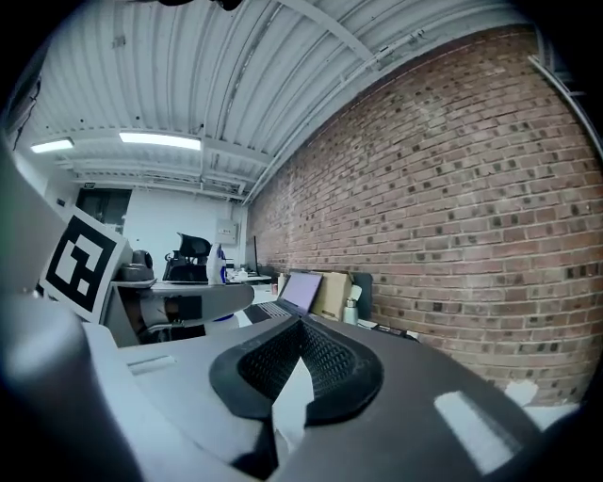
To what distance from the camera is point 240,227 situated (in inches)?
129.68

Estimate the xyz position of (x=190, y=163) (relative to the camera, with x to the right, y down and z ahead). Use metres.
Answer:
(-2.053, -1.439, 2.034)

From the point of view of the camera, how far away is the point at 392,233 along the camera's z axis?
0.68 meters

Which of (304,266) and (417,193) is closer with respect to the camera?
(417,193)

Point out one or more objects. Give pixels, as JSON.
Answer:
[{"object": "ribbed ceiling", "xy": [187, 75]}]

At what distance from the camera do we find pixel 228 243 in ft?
10.10

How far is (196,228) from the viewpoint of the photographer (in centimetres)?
274.7

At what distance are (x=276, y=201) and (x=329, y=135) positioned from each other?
1.11 m

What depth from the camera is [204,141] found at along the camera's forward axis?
154.9 cm

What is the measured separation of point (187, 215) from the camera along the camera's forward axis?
2655 mm

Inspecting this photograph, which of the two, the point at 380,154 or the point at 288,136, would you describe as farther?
the point at 288,136

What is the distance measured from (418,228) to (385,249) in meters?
0.20

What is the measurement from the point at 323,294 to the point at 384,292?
1.092ft

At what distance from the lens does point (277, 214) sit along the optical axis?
6.184 feet

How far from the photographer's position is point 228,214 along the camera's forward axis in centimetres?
317.4

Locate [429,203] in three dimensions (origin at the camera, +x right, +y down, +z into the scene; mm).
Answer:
(598, -177, 531)

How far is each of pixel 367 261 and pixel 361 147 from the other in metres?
0.79

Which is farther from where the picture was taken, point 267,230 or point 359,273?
point 267,230
